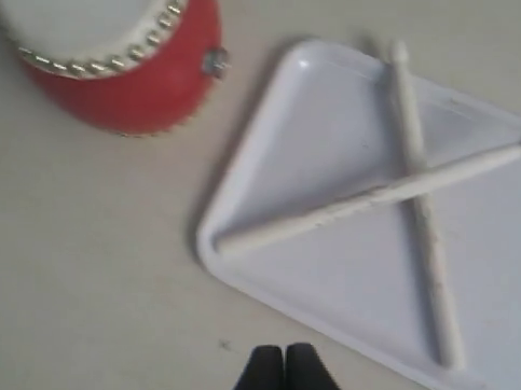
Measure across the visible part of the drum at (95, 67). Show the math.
Real size: about 12.8 cm
Endpoints: (24, 67), (227, 67)
Size in the image = 227 - 24 = 203 px
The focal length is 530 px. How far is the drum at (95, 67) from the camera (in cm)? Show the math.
Distance from the camera = focal length * real size / size in the image = 530 * 12.8 / 203 = 33.4 cm
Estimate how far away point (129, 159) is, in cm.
41.4
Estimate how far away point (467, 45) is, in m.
0.399
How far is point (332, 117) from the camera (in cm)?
39.7
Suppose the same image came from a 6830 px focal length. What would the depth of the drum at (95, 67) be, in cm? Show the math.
Distance from the camera = focal length * real size / size in the image = 6830 * 12.8 / 203 = 430.7 cm
